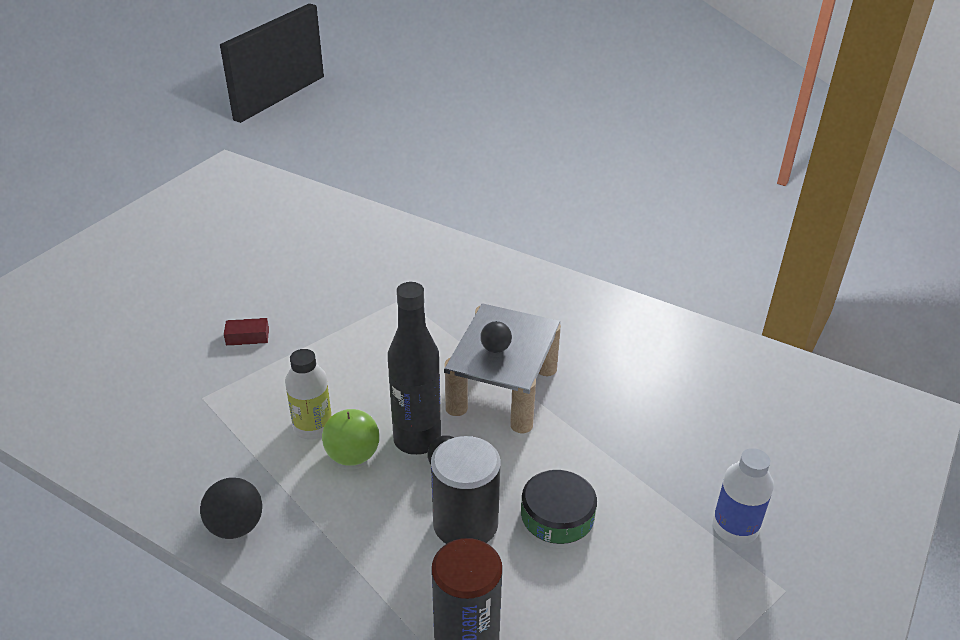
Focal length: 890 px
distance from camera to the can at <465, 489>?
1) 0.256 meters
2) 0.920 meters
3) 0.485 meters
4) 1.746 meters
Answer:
2)
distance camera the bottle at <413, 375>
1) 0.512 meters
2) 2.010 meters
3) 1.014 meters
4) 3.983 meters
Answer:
3)
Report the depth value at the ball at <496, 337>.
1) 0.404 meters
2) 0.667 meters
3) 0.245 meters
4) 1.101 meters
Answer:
4)
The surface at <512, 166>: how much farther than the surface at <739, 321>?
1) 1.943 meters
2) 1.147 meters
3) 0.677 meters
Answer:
3)
